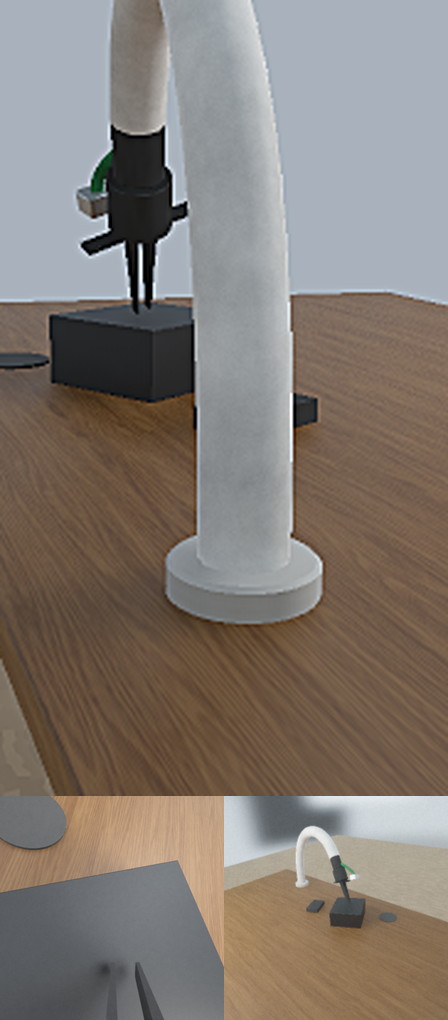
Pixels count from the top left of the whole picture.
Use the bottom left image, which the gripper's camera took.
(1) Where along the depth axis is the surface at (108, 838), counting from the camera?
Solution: 23.7 cm
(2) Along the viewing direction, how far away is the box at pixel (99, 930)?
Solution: 11.7 cm
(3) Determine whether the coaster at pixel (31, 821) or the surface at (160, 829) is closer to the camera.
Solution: The coaster at pixel (31, 821)
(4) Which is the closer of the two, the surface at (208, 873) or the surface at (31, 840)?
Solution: The surface at (31, 840)
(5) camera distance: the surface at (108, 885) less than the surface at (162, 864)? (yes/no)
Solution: Yes
